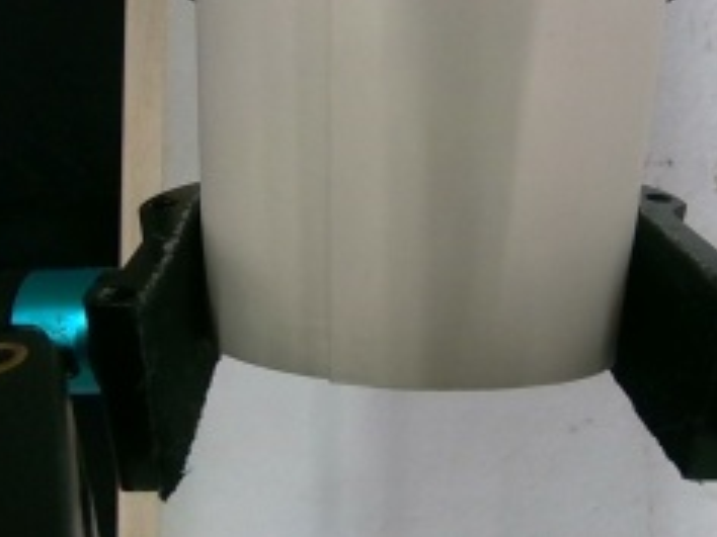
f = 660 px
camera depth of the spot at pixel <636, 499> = 0.192 m
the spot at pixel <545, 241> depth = 0.076 m
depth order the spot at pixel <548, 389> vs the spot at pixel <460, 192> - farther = The spot at pixel <548, 389>
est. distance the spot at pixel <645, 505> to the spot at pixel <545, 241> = 0.150 m
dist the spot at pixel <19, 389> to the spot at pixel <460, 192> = 0.049 m
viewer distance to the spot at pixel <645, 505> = 0.192 m
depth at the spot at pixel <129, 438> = 0.074 m
